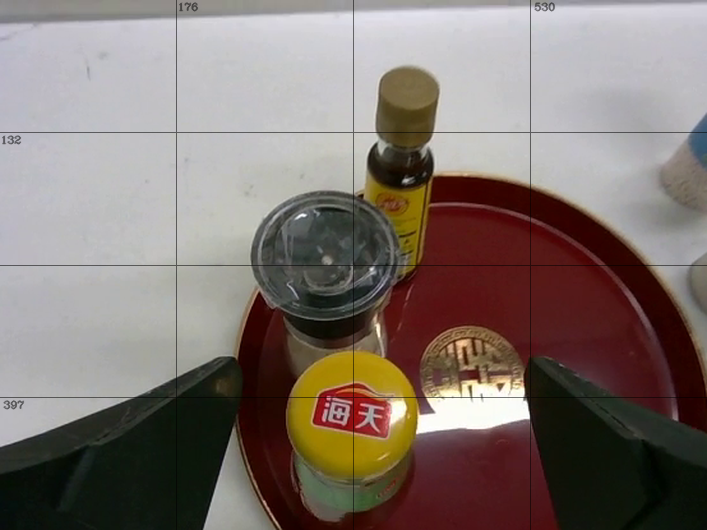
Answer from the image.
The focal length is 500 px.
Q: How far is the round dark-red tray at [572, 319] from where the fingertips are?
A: 24.4 centimeters.
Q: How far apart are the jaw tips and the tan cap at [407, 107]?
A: 13.1 centimeters.
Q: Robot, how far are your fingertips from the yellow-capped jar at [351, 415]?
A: 2.8 centimeters.
